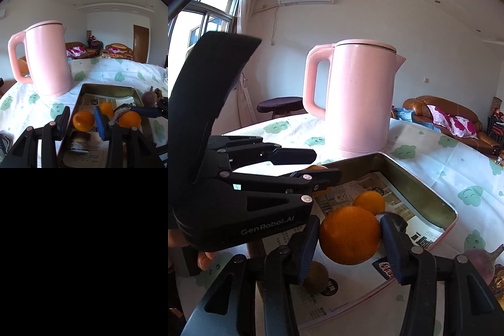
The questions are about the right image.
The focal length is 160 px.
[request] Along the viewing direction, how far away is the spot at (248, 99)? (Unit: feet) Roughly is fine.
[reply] About 6 feet from the camera.
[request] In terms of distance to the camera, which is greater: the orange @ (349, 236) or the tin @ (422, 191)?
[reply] That would be the tin.
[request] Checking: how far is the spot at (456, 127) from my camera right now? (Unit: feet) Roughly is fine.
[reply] The camera is 6 feet from the spot at (456, 127).
